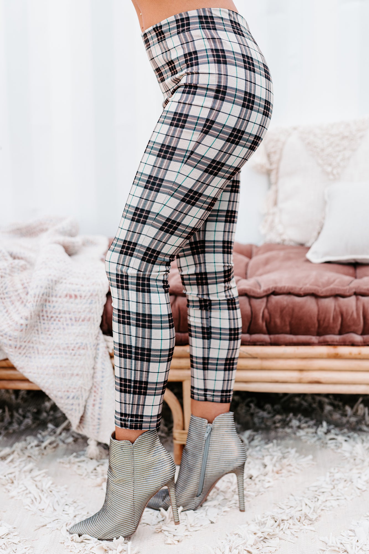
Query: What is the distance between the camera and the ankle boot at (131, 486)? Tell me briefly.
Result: 124 cm.
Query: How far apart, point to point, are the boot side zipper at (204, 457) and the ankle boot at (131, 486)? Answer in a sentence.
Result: That's roughly 20 cm.
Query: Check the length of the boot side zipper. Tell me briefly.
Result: around 16 cm
